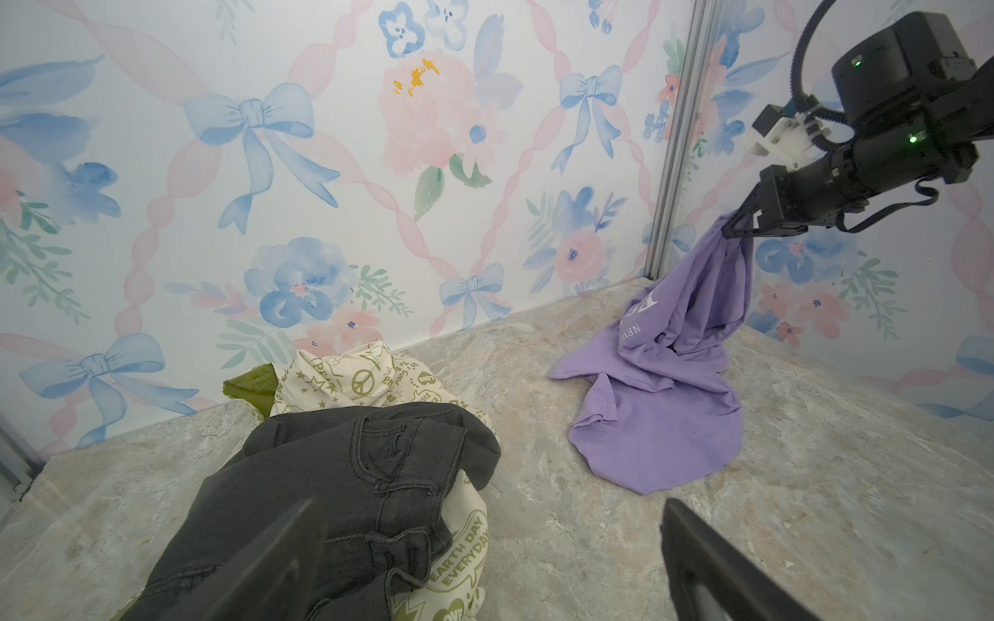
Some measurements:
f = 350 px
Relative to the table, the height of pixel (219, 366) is 4.6 cm.
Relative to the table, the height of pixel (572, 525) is 0.0 cm.
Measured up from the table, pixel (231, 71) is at 40.9 cm.
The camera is 36.9 cm above the table.
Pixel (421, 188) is 25.5 cm above the table.
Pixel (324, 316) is 8.4 cm above the table.
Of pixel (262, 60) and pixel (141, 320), pixel (262, 60) is higher.
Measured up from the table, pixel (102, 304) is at 17.2 cm.
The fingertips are 27.8 cm off the table.
